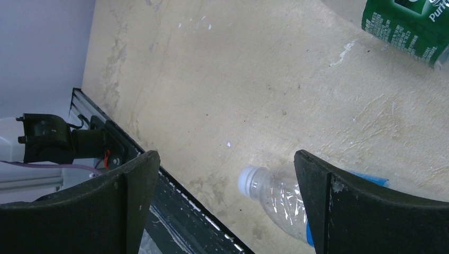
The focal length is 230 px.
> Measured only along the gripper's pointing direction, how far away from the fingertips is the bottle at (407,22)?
Approx. 51 millimeters
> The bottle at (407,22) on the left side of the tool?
No
